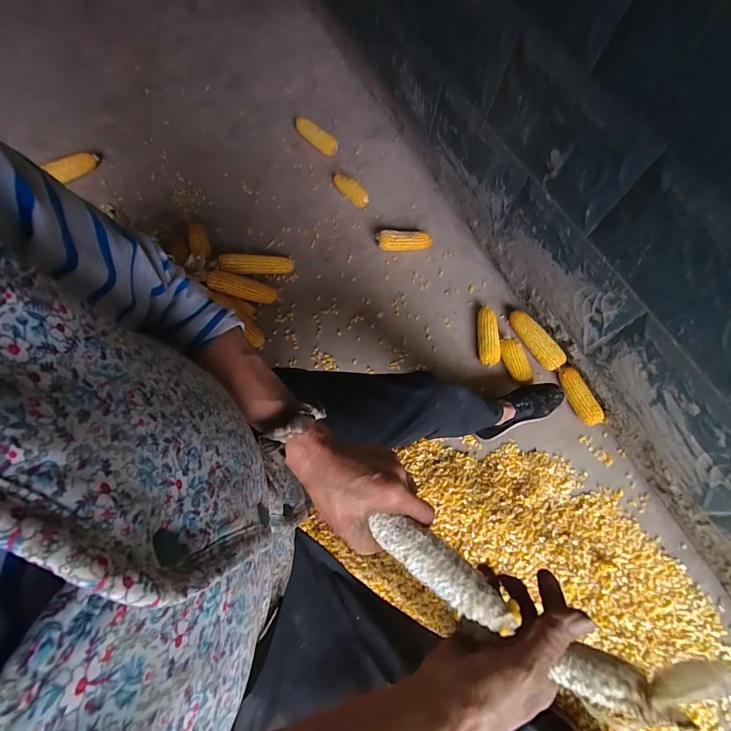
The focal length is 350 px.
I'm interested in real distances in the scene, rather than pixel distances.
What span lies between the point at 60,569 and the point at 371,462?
9.05 inches

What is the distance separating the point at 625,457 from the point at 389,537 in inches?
35.15

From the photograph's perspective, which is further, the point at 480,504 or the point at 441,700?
the point at 480,504

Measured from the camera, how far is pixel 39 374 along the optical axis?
11.9 cm

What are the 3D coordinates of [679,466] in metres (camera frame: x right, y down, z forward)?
(0.666, 0.214, 0.750)

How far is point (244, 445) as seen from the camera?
0.717ft

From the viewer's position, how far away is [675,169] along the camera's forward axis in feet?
1.87

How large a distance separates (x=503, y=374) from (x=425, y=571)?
2.529ft

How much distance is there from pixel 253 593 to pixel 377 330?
33.68 inches

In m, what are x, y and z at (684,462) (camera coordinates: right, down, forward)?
(0.664, 0.201, 0.735)

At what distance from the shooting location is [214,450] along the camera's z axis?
0.18 meters

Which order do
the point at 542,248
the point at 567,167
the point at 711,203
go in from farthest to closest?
the point at 542,248 > the point at 567,167 > the point at 711,203

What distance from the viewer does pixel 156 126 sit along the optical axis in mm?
1241

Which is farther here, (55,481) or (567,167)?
(567,167)

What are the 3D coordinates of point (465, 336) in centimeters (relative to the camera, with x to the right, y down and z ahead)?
(28.7, -8.5, 101.8)

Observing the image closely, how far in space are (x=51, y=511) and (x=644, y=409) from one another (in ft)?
3.24

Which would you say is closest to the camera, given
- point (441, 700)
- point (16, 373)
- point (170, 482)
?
point (16, 373)

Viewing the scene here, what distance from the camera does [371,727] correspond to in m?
0.24

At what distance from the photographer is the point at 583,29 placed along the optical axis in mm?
642

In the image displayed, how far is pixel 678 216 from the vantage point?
589 millimetres

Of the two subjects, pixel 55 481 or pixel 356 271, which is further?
pixel 356 271

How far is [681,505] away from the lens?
79.6 centimetres

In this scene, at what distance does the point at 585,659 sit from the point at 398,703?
0.13 m
